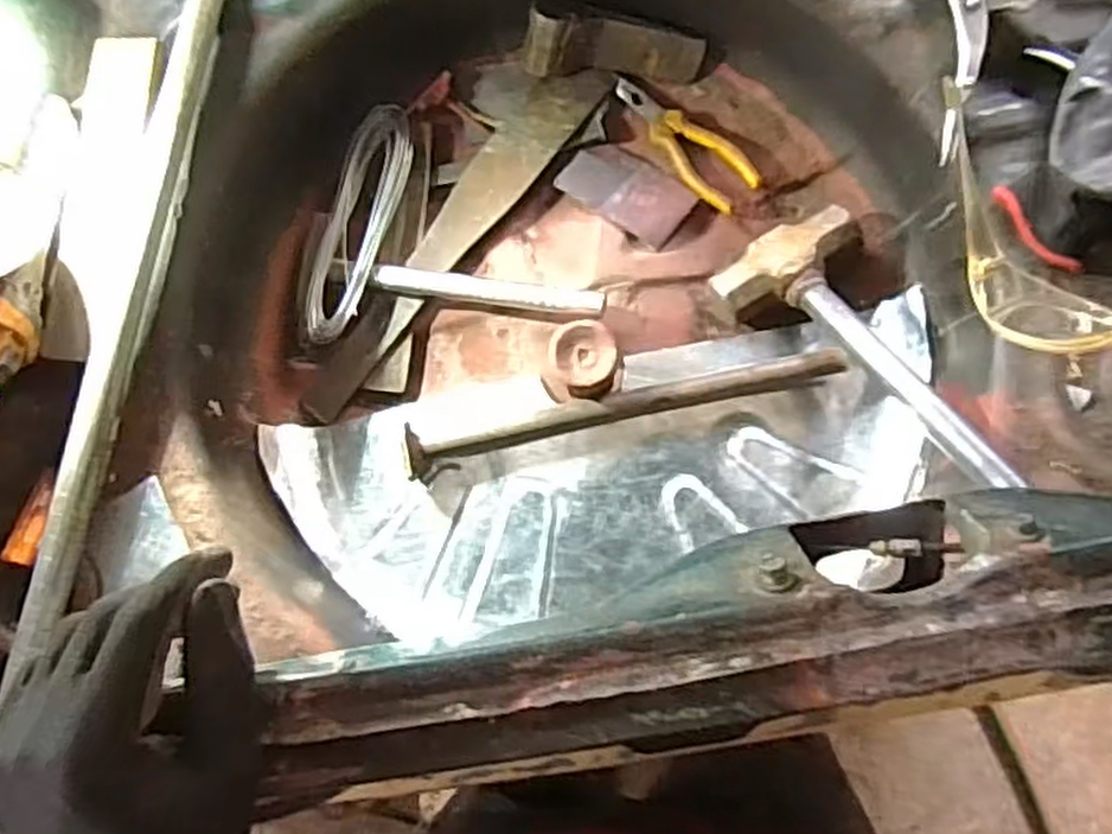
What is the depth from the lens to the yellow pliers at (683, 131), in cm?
78.0
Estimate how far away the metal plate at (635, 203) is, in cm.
77.9
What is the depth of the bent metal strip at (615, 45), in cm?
77.3
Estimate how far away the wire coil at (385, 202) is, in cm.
77.6
